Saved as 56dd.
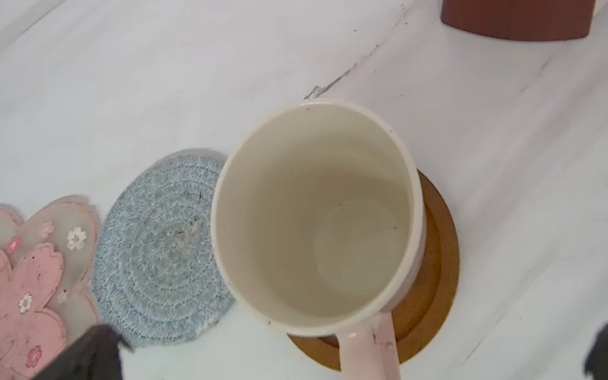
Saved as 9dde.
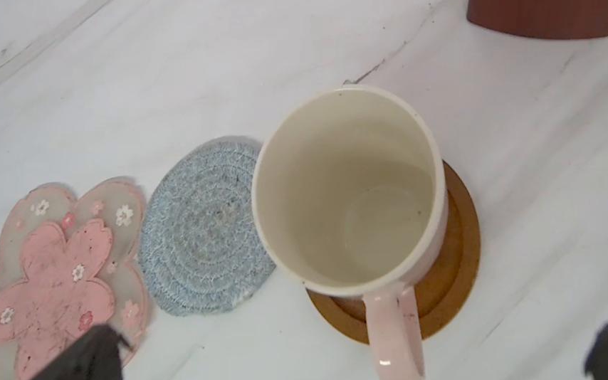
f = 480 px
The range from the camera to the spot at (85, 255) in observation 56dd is 33 centimetres.
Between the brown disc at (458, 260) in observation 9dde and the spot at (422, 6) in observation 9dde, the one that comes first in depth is the brown disc at (458, 260) in observation 9dde.
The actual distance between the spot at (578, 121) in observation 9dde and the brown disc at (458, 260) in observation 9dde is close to 11 centimetres.
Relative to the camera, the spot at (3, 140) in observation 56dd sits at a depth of 38 centimetres.
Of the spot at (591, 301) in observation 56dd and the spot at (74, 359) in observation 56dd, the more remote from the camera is the spot at (591, 301) in observation 56dd.
